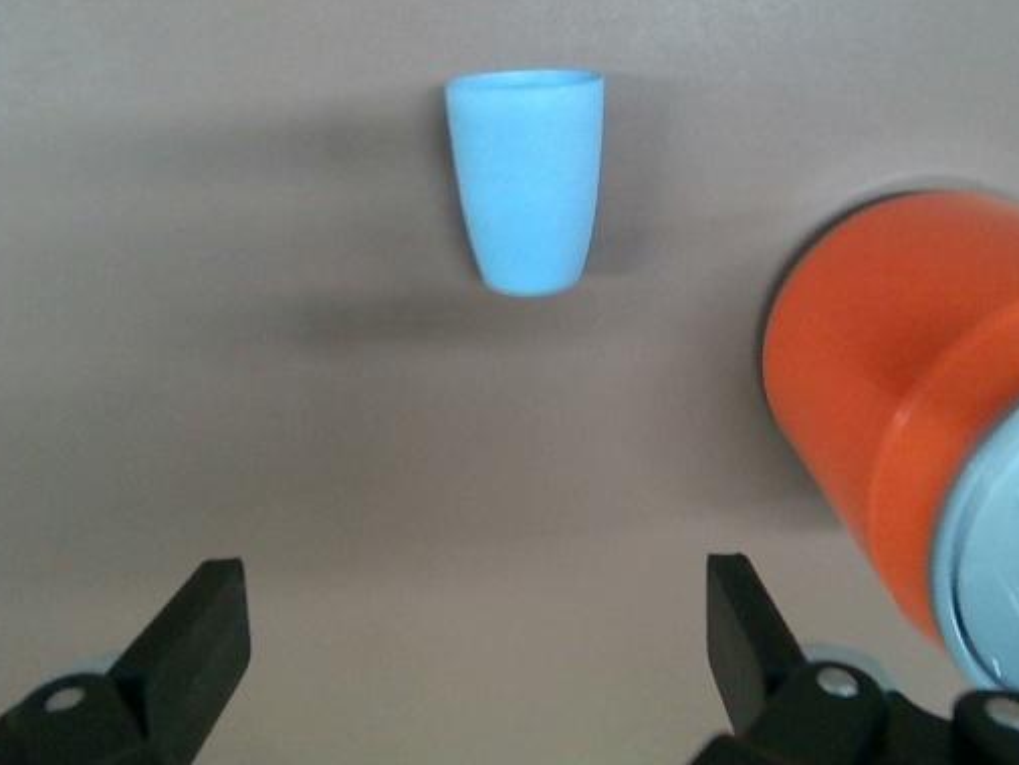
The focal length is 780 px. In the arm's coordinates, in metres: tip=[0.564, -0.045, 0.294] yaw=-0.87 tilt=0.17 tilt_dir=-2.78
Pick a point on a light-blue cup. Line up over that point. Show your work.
Light-blue cup: pixel (521, 128)
Going straight down, the gripper lands at: (529, 273)
Error right in the image ~ -0.001 m
Error up in the image ~ 0.073 m
Image right, in the arm's axes = (cos(yaw), sin(yaw)) = (cos(-0.87), sin(-0.87)) = (0.645, -0.764)
Image up, in the arm's axes = (-sin(yaw), cos(yaw)) = (0.764, 0.645)
Move = error right * image right + error up * image up = -0.001 * (0.645, -0.764) + 0.073 * (0.764, 0.645) = (0.055, 0.048) m
Goal = tip + move = (0.564, -0.045) + (0.055, 0.048) = (0.619, 0.003) m
Distance to move = sqrt(0.055**2 + 0.048**2) = 0.073 m
Lined up to begin with (within 0.02 m)? 0.073 >= 0.02, so no
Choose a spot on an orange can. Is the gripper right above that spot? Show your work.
Orange can: pixel (935, 309)
Going straight down, the gripper lands at: (529, 273)
Error right in the image ~ 0.165 m
Error up in the image ~ 0.006 m (as if seen from straight overhead; perspective puts the point's pixel below the landing spot)
Image right, in the arm's axes = (cos(yaw), sin(yaw)) = (cos(-0.87), sin(-0.87)) = (0.645, -0.764)
Image up, in the arm's axes = (-sin(yaw), cos(yaw)) = (0.764, 0.645)
Move = error right * image right + error up * image up = 0.165 * (0.645, -0.764) + 0.006 * (0.764, 0.645) = (0.111, -0.122) m
Goal = tip + move = (0.564, -0.045) + (0.111, -0.122) = (0.675, -0.167) m
Distance to move = sqrt(0.111**2 + (-0.122)**2) = 0.165 m
Lined up (within 0.02 m)? 0.165 >= 0.02, so no
